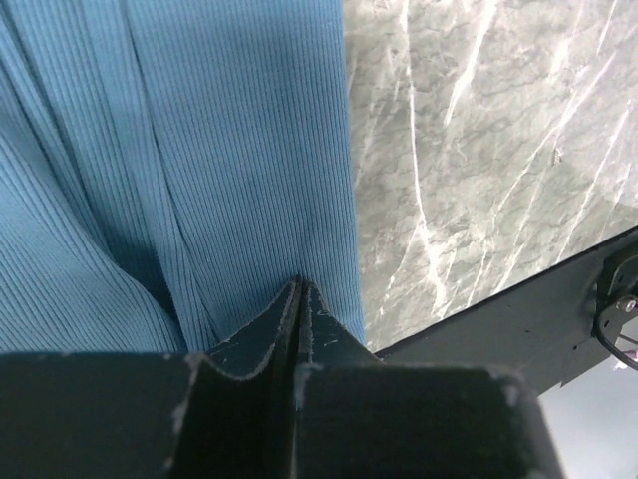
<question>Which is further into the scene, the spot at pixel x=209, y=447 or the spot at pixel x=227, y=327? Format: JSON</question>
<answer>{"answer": "spot at pixel x=227, y=327"}</answer>
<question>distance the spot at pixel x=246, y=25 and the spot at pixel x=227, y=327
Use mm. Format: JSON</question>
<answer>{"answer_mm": 103}</answer>
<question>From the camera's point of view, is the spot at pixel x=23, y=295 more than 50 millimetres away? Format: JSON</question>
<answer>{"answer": true}</answer>
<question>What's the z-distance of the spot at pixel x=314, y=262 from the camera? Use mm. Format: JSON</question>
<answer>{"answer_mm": 152}</answer>
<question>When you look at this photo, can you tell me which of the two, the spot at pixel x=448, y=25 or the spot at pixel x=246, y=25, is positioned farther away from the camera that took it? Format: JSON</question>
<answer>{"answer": "spot at pixel x=448, y=25"}</answer>
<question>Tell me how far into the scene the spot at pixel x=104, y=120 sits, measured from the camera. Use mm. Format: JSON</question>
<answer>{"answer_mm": 107}</answer>
